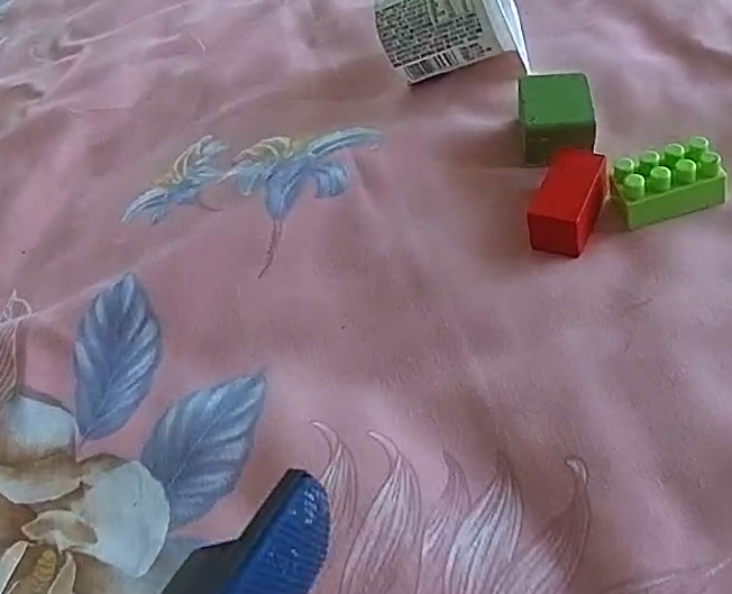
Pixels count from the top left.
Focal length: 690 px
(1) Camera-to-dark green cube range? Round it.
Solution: 10 inches
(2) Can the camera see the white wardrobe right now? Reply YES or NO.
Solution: NO
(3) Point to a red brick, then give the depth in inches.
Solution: (568, 217), 10 inches
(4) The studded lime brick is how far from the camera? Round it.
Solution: 9 inches
